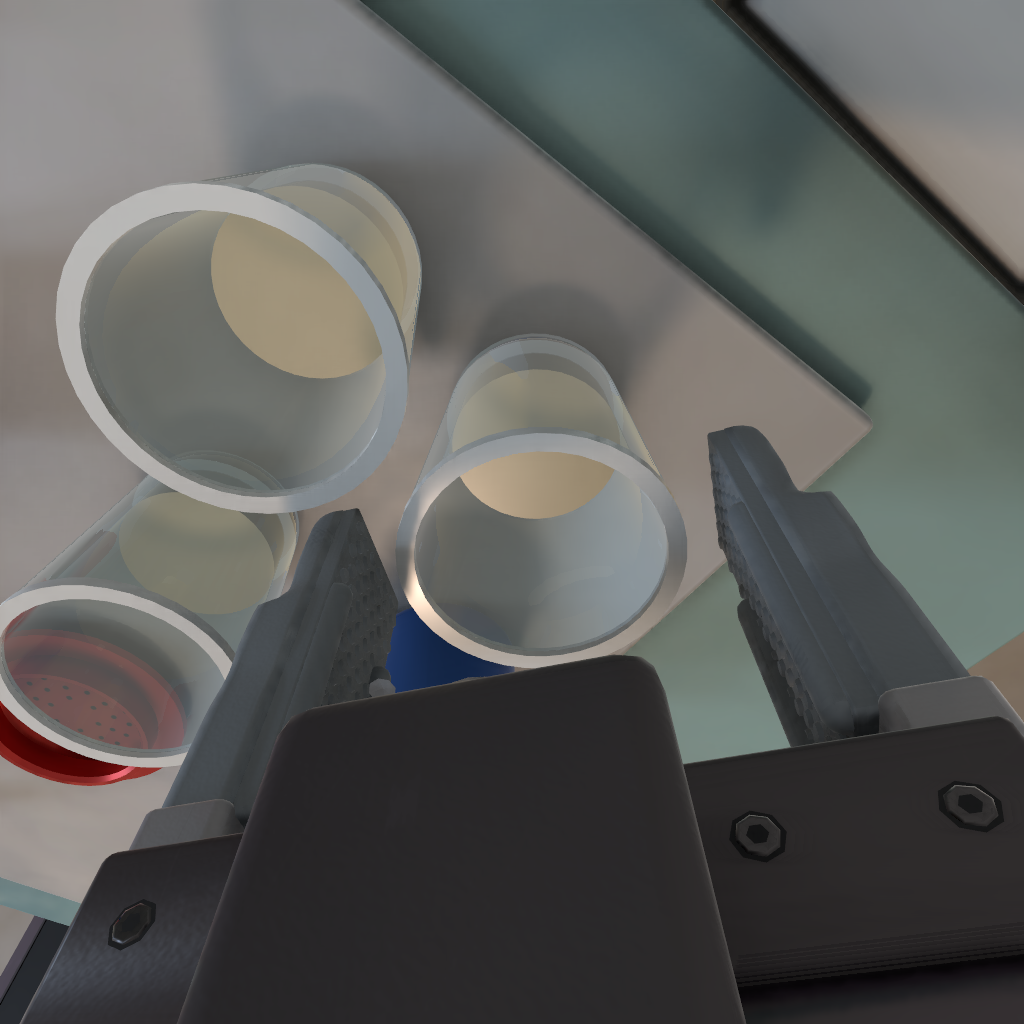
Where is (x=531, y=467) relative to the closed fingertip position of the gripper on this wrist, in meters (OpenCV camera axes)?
(-0.001, -0.014, 0.032)

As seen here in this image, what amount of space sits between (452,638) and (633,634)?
4.0 cm

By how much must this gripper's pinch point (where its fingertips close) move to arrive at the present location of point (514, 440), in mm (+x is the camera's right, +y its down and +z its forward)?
(-6, -16, -28)

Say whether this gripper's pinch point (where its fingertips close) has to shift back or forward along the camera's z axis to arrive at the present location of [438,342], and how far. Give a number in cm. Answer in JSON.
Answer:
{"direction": "forward", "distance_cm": 3.7}

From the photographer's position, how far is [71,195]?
0.17 metres

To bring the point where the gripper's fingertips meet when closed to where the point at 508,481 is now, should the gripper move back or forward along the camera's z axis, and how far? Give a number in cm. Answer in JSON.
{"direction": "forward", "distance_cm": 3.5}

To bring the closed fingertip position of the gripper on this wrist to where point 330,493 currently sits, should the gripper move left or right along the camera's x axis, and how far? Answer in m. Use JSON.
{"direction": "left", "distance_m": 0.041}

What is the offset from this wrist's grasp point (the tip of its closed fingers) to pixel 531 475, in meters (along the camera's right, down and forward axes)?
(-0.001, -0.012, 0.034)

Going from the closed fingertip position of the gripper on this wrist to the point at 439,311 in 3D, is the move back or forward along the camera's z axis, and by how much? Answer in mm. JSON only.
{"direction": "forward", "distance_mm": 32}

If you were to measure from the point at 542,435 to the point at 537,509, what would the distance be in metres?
0.07

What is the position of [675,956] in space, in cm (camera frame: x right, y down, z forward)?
(0.8, 2.3, 3.6)

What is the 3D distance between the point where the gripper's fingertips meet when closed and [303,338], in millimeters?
73

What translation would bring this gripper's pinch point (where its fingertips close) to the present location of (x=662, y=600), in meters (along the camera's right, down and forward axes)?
(0.025, 0.016, -0.008)

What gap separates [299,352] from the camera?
17.4 cm

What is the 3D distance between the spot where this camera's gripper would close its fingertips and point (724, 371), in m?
0.08

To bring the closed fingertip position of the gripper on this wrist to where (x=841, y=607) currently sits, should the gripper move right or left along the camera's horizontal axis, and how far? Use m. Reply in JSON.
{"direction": "right", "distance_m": 0.038}

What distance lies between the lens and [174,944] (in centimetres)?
6.8

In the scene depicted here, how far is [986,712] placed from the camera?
0.251 ft

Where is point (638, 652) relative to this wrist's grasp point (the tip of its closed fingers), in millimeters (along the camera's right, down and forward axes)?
(42, 51, 115)
